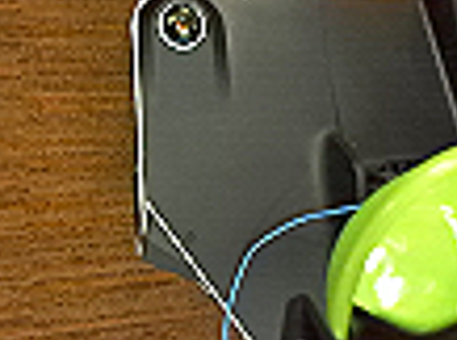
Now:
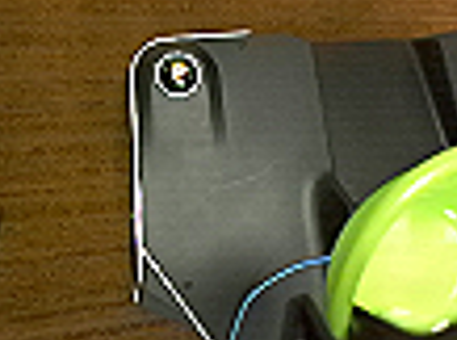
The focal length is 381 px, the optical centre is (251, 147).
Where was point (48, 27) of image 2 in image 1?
out of view
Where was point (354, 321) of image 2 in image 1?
on the gripper
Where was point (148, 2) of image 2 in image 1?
out of view
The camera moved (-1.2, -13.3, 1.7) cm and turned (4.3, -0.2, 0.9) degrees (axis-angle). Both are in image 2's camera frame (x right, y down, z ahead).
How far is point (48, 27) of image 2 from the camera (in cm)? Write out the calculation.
Match in image 1: out of view, so can't triangulate
Depth ≈ 61.6 cm
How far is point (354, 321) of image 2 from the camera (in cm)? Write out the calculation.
Match in image 1: it moves with the camera, so can't triangulate
Depth ≈ 12.9 cm
